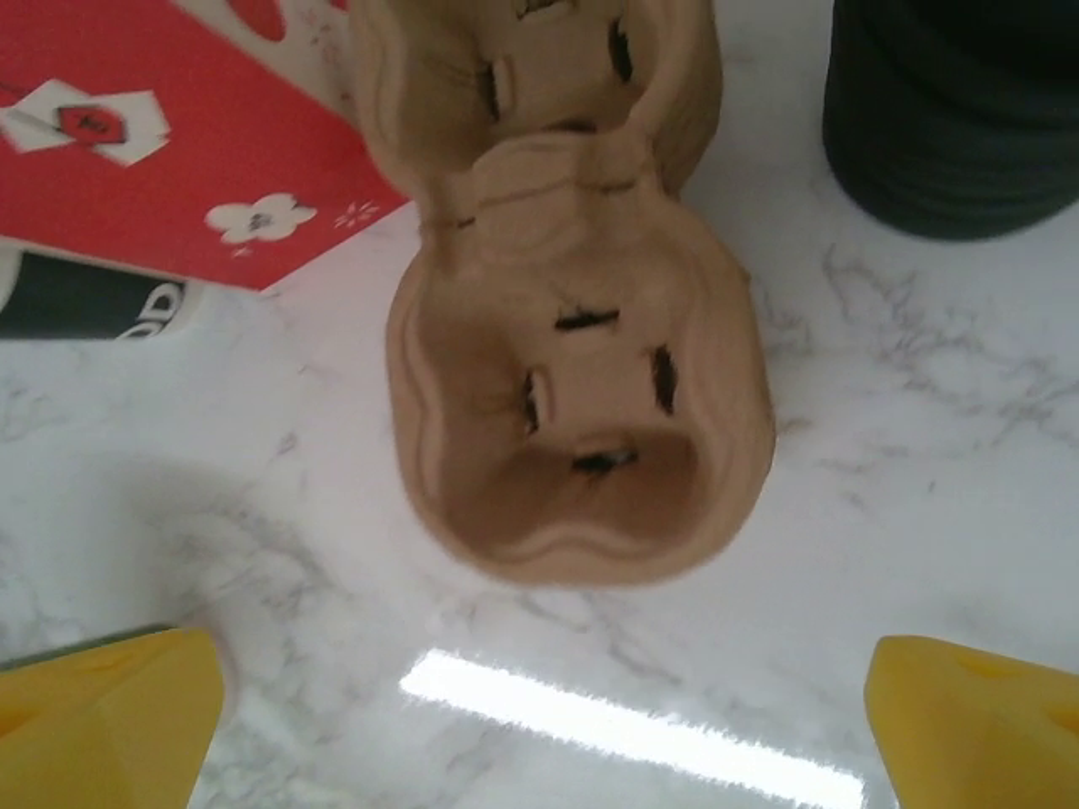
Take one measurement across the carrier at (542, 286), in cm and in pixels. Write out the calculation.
Actual size ≈ 9.9 cm
Edges: (394, 304), (739, 264)
Size in pixels = sqrt((739 - 394)^2 + (304 - 264)^2) = 347 px
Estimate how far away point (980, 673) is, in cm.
7.8
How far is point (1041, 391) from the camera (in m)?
0.211
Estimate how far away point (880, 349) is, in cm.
22.7
